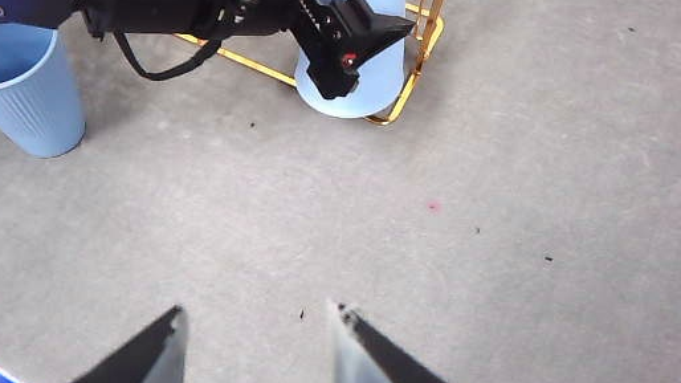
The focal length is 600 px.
Operator: How far to go forward till I'm level with the blue cup at (35, 90) (m)?
Robot: 0.281 m
Operator: In image terms, is the blue cup at (35, 90) left of the end effector? Return a boolean.
Robot: True
